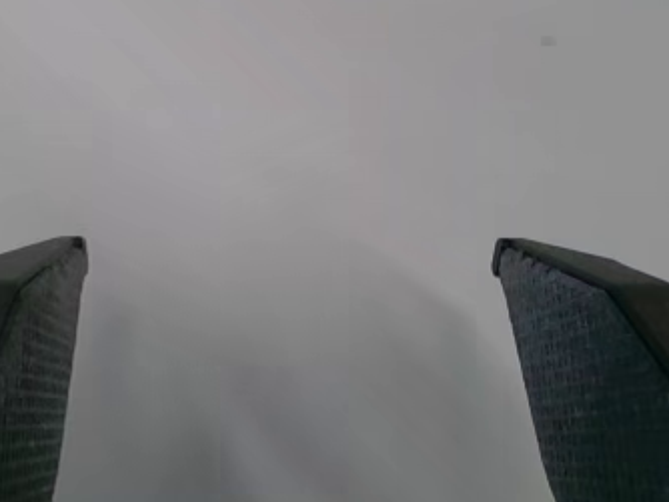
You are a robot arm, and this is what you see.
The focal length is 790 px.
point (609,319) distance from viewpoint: 8 centimeters
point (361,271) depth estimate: 14 centimeters
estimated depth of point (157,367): 13 centimeters
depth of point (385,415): 13 centimeters
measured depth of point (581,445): 9 centimeters
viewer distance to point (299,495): 12 centimeters
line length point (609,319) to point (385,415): 5 centimeters
